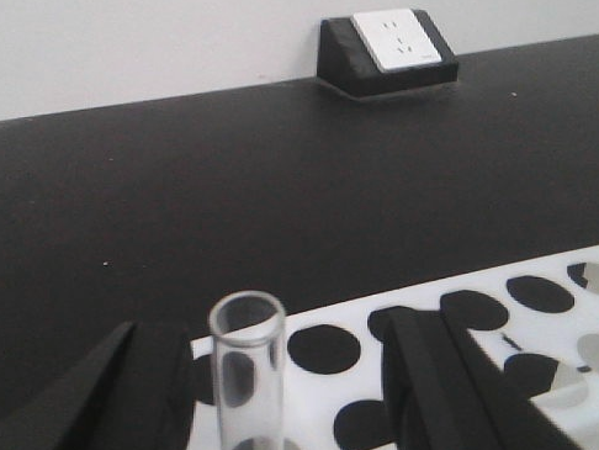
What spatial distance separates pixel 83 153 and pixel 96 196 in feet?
0.272

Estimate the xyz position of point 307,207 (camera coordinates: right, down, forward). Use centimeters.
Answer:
(0.6, -1.3, 45.8)

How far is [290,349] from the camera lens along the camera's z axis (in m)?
0.195

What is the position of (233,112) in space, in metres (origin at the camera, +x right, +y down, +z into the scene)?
(-0.068, -0.116, 0.619)

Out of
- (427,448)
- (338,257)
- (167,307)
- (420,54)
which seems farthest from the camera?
(420,54)

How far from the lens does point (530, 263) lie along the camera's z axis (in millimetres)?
237

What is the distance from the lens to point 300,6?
676mm

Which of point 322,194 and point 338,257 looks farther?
point 322,194

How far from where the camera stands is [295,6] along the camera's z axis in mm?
673

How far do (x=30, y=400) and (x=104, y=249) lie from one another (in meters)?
0.129

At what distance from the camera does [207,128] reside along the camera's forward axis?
22.91 inches

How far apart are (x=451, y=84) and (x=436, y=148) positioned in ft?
0.631

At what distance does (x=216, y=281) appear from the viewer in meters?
0.376

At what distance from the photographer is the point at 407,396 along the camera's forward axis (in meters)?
0.096

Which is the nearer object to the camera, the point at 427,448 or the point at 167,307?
the point at 427,448

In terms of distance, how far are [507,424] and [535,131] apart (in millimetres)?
572

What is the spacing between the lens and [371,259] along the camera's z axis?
0.403 meters

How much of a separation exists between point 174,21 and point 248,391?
555 millimetres

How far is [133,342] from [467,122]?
22.17 inches

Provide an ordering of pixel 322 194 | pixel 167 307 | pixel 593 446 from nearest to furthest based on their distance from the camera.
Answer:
pixel 593 446
pixel 167 307
pixel 322 194

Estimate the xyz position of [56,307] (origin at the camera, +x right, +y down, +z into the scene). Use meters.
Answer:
(-0.140, 0.047, 0.349)

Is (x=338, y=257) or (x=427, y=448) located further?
(x=338, y=257)

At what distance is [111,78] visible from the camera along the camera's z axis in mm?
611
